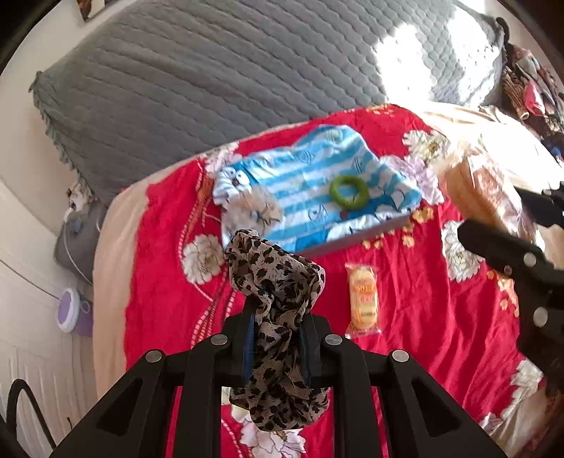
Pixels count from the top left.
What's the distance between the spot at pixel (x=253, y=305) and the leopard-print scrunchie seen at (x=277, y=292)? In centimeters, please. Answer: Just about 1.4 cm.
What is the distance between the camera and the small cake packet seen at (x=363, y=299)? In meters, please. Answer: The depth is 0.275 m.
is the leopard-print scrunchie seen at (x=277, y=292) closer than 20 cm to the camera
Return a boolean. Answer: true
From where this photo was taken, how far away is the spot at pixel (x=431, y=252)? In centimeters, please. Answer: The spot at pixel (x=431, y=252) sits about 29.7 cm away.
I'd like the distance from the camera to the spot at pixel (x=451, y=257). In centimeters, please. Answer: Its depth is about 27.8 cm.
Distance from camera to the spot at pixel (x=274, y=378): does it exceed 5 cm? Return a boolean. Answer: true
